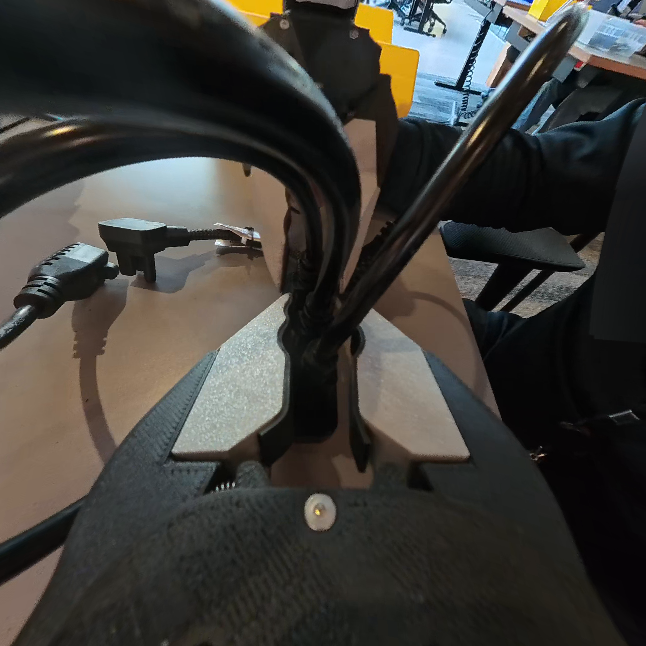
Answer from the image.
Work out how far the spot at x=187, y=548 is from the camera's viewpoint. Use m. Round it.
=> About 0.05 m
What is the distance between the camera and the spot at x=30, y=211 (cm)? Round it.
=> About 23 cm
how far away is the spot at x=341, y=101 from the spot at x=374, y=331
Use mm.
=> About 143 mm
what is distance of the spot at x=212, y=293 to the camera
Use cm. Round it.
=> About 22 cm
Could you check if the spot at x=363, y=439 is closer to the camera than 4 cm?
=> Nope
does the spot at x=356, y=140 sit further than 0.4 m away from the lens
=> Nope
